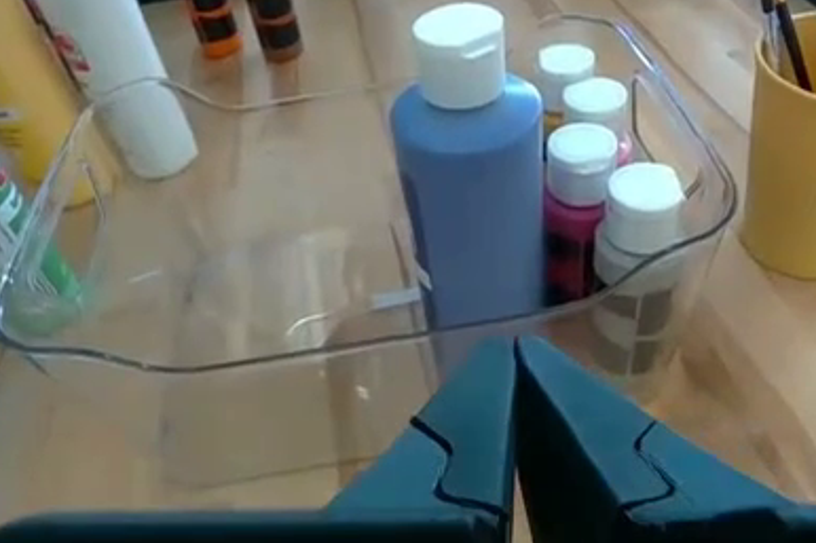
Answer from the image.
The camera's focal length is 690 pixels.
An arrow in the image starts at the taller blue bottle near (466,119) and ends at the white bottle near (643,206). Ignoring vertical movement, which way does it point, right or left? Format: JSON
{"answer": "right"}
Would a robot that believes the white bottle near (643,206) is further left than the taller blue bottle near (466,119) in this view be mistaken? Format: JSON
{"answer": "yes"}
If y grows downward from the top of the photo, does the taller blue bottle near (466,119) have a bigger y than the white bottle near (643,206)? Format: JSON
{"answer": "no"}
